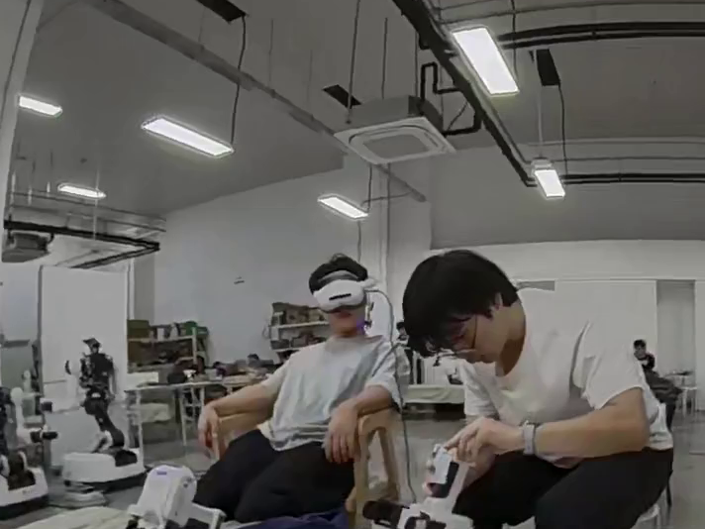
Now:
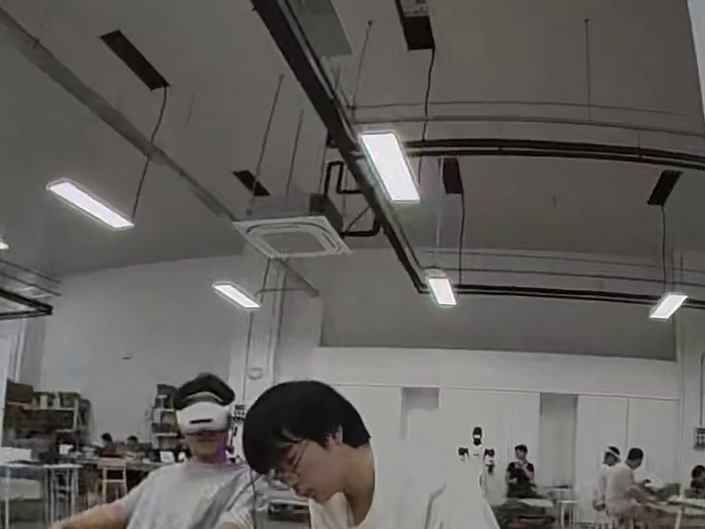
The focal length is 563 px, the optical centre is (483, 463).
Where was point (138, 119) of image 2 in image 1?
[221, 50]
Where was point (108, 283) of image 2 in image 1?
[211, 214]
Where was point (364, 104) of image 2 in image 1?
[449, 4]
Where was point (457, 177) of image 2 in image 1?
[552, 69]
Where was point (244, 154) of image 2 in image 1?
[333, 69]
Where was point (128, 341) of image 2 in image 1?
[238, 266]
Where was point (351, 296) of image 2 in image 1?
[457, 198]
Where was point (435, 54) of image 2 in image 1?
out of view
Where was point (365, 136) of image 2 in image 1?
[456, 33]
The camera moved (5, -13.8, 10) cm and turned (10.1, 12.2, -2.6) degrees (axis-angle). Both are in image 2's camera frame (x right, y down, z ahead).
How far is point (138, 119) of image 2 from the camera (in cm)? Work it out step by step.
In image 1: (221, 50)
Lens distortion: too large to triangulate
Depth by eye: about 556.4 cm
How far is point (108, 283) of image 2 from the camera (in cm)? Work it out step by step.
In image 1: (211, 214)
Lens distortion: too large to triangulate
Depth by eye: about 854.2 cm
